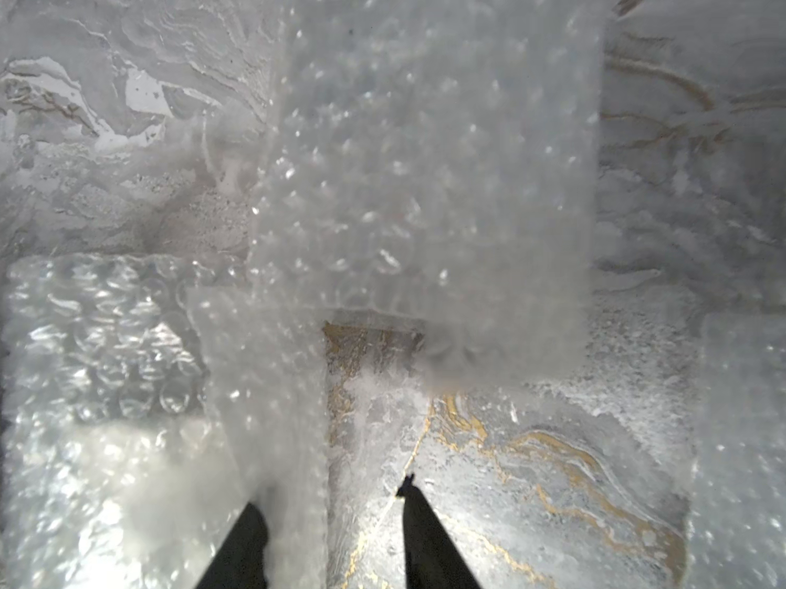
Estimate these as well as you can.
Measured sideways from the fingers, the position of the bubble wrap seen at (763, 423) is 0.158 metres right.
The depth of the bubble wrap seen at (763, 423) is 0.134 metres.
